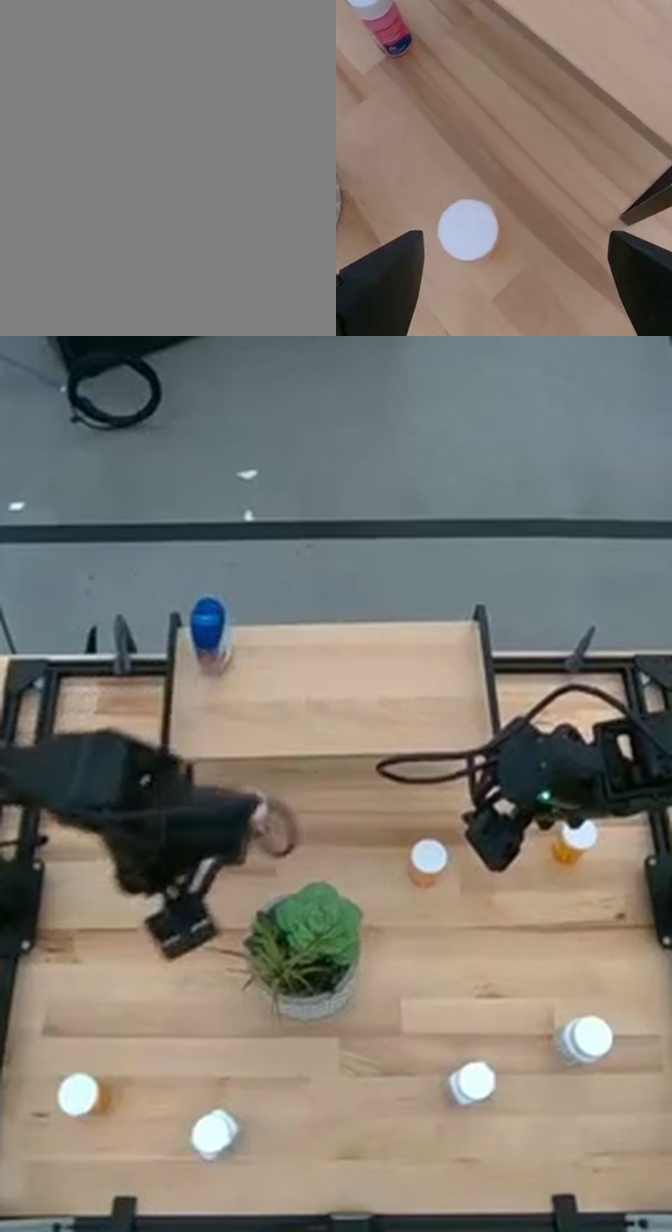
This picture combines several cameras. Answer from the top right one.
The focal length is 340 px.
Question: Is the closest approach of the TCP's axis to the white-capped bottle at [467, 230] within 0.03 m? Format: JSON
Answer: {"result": false}

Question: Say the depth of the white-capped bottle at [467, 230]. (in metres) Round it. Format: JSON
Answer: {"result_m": 0.25}

